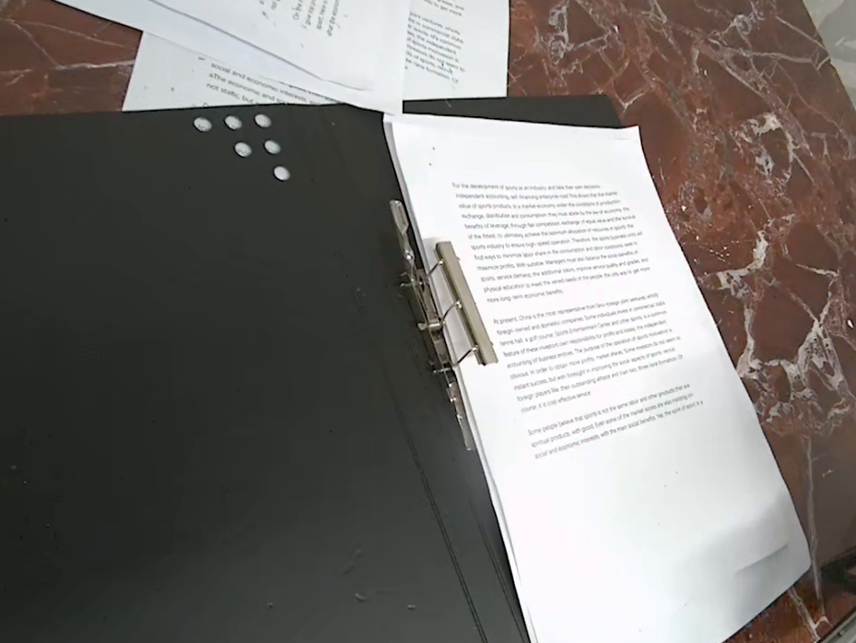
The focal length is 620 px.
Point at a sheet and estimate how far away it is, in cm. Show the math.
Position in the image: (644, 501)
Edges: (511, 122), (676, 610)
Apparent size = sqrt((676 - 511)^2 + (610 - 122)^2) = 515 px
Physical size ≈ 31.1 cm
Distance from the camera = focal length * physical size / apparent size = 620 * 31.1 / 515 = 37.4 cm
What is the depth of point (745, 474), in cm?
43.1
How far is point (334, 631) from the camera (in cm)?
27.3
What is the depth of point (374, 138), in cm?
36.4
